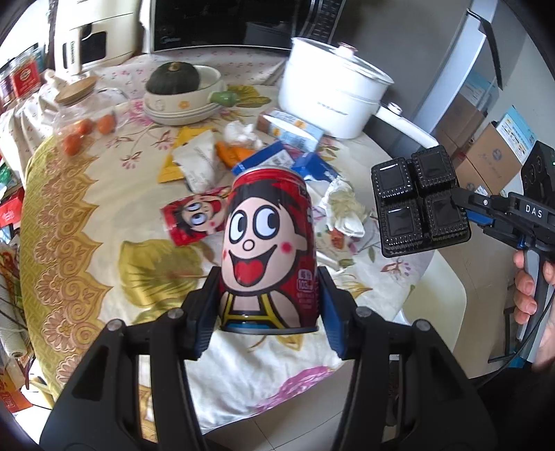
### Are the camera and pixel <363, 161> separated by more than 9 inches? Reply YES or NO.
YES

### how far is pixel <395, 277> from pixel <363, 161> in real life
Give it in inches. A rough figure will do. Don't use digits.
ten inches

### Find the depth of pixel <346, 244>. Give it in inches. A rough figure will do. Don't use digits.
eleven inches

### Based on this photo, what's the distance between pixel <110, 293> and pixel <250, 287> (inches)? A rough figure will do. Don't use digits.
eight inches

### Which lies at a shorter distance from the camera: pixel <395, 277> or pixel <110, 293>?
pixel <110, 293>

